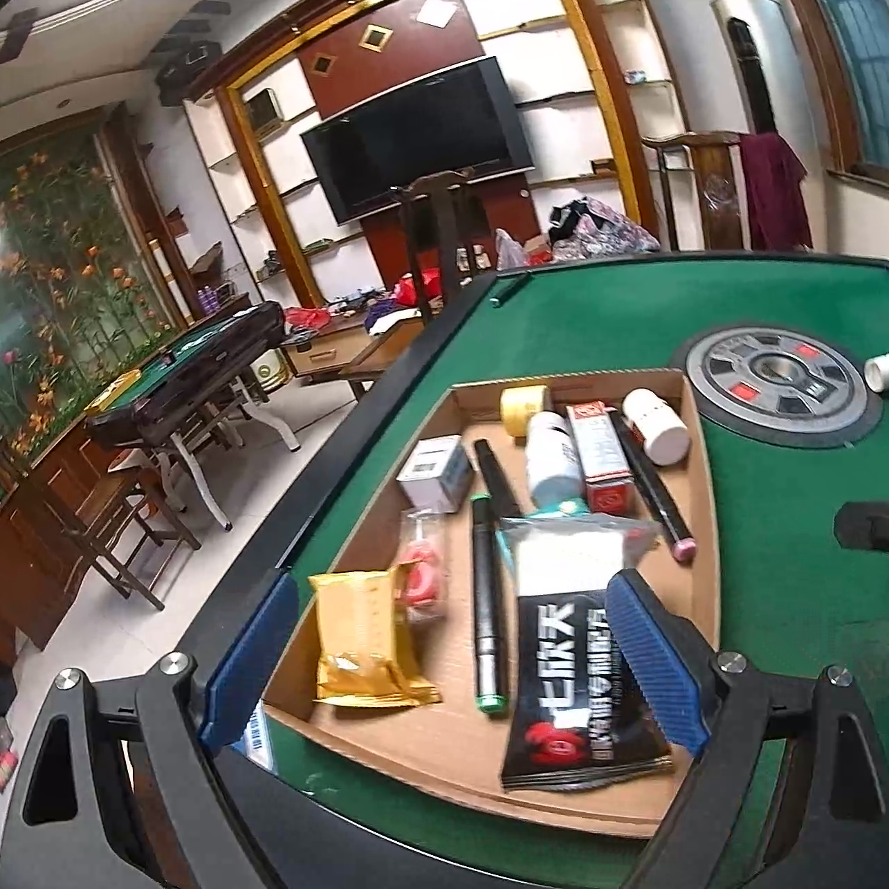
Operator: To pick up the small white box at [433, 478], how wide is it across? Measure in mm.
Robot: 48 millimetres
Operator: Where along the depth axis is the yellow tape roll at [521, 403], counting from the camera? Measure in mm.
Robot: 316 millimetres
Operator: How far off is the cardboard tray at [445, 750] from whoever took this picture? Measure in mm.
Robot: 166 millimetres
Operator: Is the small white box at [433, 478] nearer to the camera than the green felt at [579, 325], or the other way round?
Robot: The small white box
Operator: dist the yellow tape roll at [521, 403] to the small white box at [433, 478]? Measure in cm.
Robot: 9.2 centimetres
